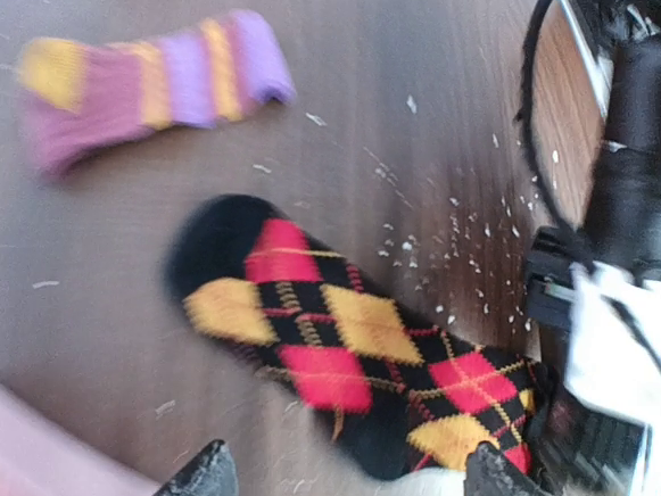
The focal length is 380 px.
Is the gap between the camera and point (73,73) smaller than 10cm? Nope
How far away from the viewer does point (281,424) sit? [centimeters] That's 19.1cm.
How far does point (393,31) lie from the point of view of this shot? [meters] It's 0.275m away.
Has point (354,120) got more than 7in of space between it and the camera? Yep
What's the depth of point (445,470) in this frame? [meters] I'd say 0.187m.
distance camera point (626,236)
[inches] Somewhere near 5.1in.
